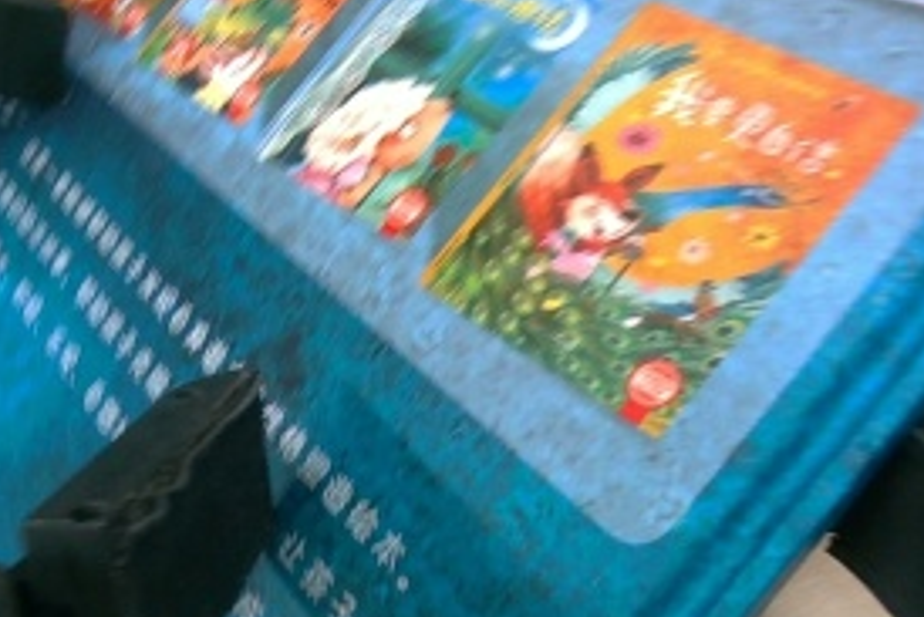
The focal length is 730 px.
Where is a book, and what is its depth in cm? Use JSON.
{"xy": [639, 234], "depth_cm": 8.5}
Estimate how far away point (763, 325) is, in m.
0.077
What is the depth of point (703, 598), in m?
0.072
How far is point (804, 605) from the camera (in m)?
0.146
